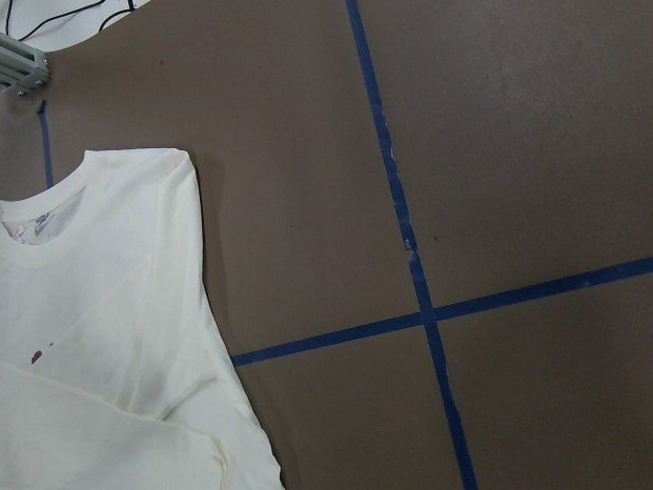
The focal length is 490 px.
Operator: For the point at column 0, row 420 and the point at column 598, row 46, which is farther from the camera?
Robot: The point at column 0, row 420
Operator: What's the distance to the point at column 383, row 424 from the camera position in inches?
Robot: Approx. 14.9in
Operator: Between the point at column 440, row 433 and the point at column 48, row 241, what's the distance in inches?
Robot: Approx. 18.7in
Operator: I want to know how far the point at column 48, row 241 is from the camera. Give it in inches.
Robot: Approx. 22.2in
